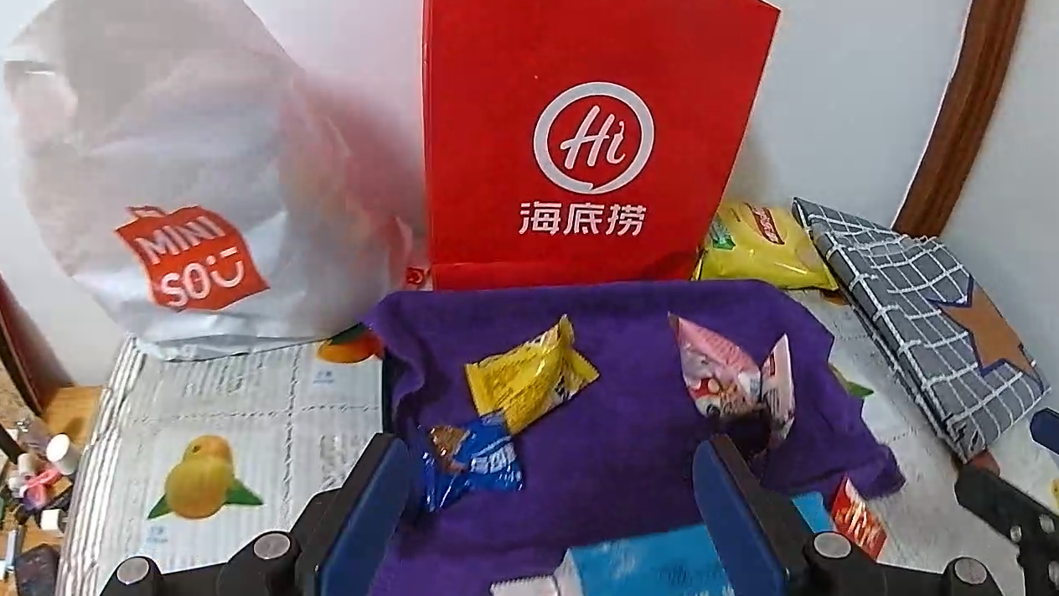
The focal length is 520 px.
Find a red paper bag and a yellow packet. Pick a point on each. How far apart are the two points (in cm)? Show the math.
Red paper bag: pixel (591, 92), depth ≈ 30.8 cm
Yellow packet: pixel (520, 384), depth ≈ 31.9 cm
Offset across the image ≈ 19.0 cm
Depth offset = 31.9 − 30.8 = 1.1 cm
Distance = √(offset across the image² + depth offset²) = √(19.0² + 1.1²) = 19.0 cm
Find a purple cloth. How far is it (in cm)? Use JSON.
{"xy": [604, 459], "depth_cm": 32.4}
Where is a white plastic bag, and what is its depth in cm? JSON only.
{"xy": [185, 172], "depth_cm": 21.9}
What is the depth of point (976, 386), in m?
0.38
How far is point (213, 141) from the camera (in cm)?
21.9
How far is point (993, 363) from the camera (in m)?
0.42
